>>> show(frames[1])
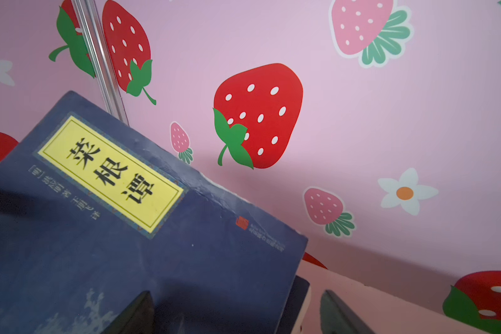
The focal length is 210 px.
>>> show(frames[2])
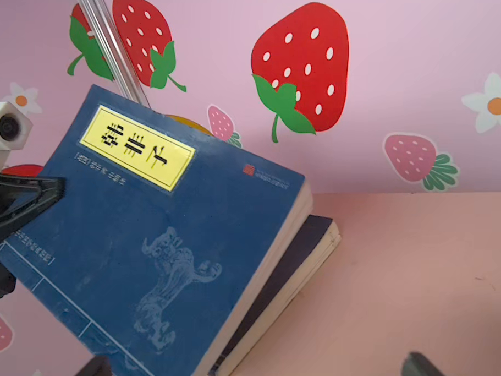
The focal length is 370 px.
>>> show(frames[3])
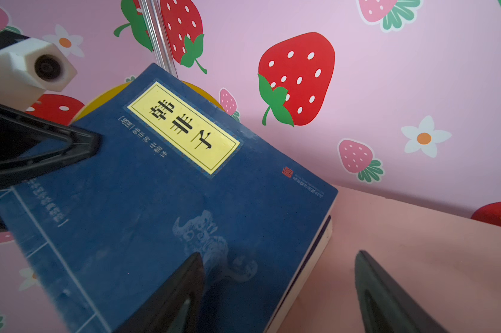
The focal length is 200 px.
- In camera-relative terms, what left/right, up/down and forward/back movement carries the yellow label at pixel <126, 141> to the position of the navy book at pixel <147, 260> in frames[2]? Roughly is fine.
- right 3 centimetres, down 7 centimetres, back 5 centimetres
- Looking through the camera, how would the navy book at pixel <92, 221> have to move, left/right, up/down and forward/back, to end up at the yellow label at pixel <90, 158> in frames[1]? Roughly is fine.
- left 1 centimetre, up 3 centimetres, forward 1 centimetre
